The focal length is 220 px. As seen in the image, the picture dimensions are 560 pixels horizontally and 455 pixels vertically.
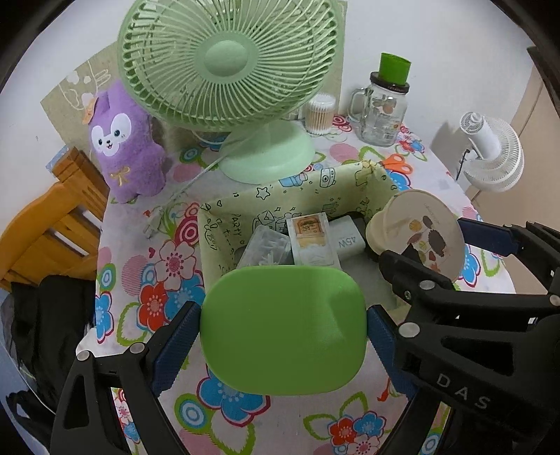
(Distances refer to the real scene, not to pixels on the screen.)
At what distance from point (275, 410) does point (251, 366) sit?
0.15 metres

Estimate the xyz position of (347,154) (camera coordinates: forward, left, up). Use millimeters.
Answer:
(351, -118, 161)

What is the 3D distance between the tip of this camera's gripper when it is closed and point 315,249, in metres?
0.09

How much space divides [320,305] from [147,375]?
8.8 cm

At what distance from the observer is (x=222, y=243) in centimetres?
21.1

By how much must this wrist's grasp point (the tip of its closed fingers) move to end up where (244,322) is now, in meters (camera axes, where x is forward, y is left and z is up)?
(-0.027, 0.019, -0.005)

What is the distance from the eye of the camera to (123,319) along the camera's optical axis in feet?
0.78

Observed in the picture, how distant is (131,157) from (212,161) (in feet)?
0.50

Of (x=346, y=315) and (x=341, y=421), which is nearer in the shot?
(x=346, y=315)

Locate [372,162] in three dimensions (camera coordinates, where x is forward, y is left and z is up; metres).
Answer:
(0.205, -0.097, 0.088)

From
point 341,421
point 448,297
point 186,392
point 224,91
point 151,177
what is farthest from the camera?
point 151,177

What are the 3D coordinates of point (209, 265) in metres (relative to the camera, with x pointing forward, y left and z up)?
(0.168, 0.059, -0.017)

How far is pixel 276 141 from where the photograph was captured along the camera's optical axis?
13.38 inches

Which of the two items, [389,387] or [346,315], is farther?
[389,387]

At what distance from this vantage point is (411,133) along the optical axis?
1.279 ft

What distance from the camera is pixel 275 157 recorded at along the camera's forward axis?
12.88 inches

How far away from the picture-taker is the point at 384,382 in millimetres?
191

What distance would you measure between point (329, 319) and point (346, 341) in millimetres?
16

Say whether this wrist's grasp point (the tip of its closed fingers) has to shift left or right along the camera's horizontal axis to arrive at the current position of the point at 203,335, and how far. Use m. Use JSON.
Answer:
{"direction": "left", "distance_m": 0.042}

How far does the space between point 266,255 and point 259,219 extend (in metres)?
0.06

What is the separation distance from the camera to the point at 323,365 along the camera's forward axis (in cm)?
9.7

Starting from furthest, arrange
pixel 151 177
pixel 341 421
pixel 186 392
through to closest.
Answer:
pixel 151 177 → pixel 186 392 → pixel 341 421

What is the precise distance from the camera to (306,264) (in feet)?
0.68

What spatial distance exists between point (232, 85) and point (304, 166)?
205 mm

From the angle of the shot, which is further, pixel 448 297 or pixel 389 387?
pixel 389 387

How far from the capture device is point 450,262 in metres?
0.11

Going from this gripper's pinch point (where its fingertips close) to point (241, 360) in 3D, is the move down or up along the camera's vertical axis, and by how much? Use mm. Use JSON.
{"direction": "down", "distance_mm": 25}
